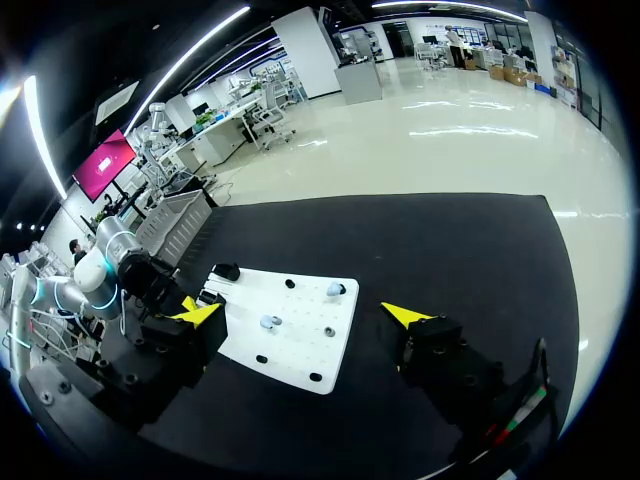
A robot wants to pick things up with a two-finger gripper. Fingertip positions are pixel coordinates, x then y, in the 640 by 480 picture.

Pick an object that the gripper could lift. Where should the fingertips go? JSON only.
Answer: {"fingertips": [[214, 276], [248, 267]]}

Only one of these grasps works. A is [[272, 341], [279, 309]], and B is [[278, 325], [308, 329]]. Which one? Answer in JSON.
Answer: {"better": "A", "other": "finger_hits_object"}

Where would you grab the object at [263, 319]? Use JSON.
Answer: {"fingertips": [[271, 310], [280, 340]]}

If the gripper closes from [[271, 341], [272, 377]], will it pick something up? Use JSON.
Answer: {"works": false, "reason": "slips"}

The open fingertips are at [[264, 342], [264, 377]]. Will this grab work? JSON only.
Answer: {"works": true}

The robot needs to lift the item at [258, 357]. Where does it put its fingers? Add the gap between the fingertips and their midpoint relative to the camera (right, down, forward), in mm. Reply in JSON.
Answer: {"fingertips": [[262, 370], [264, 349]], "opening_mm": 32, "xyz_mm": [-60, 171, 245]}

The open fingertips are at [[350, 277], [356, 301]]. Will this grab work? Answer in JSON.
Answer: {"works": false, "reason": "misses"}

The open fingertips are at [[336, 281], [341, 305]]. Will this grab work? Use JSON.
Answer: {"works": true}

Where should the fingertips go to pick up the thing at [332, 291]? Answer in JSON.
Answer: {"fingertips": [[324, 286], [351, 301]]}

